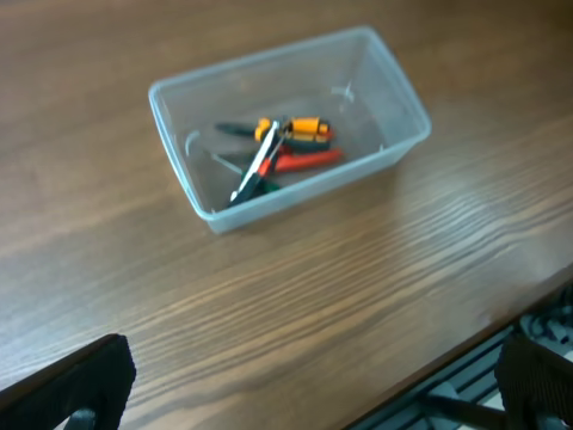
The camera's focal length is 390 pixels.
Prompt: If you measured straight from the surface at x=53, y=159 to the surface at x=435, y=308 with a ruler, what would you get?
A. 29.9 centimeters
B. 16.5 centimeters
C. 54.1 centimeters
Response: C. 54.1 centimeters

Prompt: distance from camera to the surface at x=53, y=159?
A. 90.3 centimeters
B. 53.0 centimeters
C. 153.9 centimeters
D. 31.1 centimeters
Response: B. 53.0 centimeters

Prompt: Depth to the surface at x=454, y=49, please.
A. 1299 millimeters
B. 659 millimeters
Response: B. 659 millimeters

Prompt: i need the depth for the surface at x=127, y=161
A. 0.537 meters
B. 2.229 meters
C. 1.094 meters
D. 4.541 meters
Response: A. 0.537 meters

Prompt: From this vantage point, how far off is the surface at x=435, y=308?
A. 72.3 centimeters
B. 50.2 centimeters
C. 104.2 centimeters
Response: B. 50.2 centimeters

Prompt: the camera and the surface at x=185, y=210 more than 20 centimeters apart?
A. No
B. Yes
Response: B. Yes

